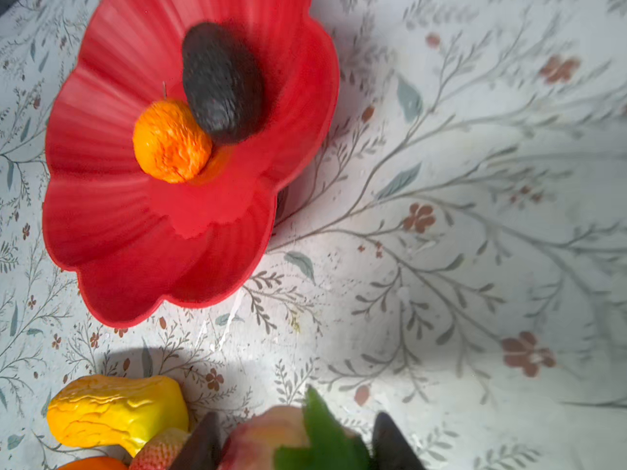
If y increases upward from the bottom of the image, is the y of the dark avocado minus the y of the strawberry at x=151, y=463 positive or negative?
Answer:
Positive.
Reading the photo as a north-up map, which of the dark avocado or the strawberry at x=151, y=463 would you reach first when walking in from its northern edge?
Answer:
The dark avocado.
